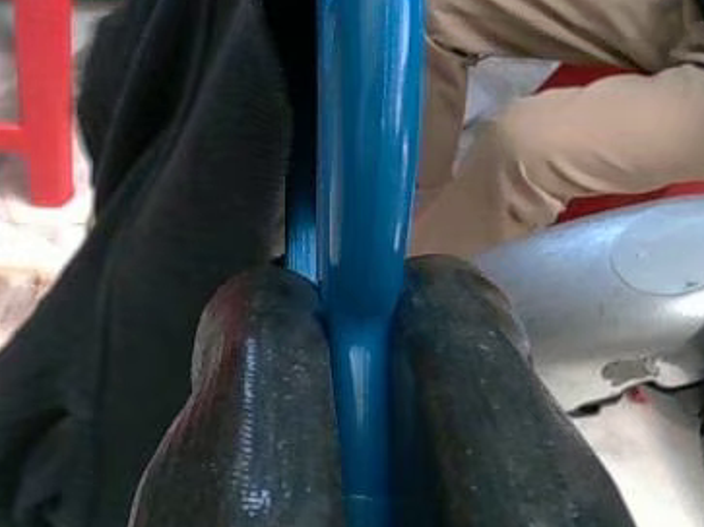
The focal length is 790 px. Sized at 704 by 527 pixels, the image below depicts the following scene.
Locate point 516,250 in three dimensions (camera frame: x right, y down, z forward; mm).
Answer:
(79, -6, 390)

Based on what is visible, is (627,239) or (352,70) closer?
(352,70)

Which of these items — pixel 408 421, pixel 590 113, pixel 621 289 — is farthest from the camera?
pixel 590 113

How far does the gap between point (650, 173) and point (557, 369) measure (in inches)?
22.00

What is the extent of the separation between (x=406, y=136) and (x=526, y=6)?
92.7 centimetres

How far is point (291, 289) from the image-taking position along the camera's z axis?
8.2 centimetres

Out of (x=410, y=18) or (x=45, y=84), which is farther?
(x=45, y=84)

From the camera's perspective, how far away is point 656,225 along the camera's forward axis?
0.348m

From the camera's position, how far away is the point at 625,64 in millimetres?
959

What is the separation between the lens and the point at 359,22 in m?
0.076

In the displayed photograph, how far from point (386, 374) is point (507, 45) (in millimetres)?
950

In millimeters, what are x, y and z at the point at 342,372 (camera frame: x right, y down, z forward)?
(-1, 11, 78)

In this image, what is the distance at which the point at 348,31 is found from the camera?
0.076 meters

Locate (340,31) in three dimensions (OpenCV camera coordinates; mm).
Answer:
(-1, -23, 76)

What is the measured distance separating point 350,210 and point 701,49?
0.944m

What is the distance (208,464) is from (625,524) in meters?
0.032

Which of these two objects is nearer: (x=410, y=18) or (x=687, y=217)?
(x=410, y=18)

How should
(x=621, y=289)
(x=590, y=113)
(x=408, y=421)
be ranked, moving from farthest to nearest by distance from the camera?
1. (x=590, y=113)
2. (x=621, y=289)
3. (x=408, y=421)

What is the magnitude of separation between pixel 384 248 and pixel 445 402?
0.018 meters

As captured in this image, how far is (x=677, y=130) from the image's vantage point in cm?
85.1

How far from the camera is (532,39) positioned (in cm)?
95.9

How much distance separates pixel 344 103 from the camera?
77mm

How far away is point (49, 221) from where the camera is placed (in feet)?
3.408
